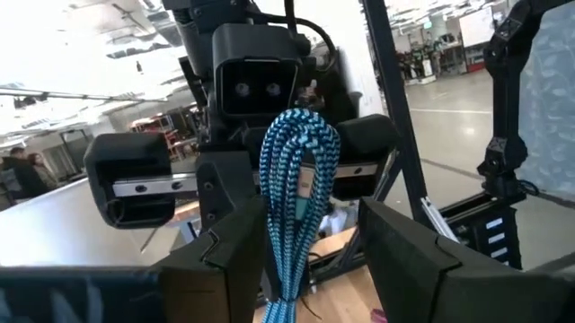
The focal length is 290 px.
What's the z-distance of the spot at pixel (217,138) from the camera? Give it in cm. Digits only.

18.8

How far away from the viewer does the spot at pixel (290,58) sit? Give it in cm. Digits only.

16.2

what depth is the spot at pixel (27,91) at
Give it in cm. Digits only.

436.3

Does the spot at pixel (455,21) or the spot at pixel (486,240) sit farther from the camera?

spot at pixel (455,21)

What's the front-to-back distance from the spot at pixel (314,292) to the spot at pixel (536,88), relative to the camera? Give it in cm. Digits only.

128.0

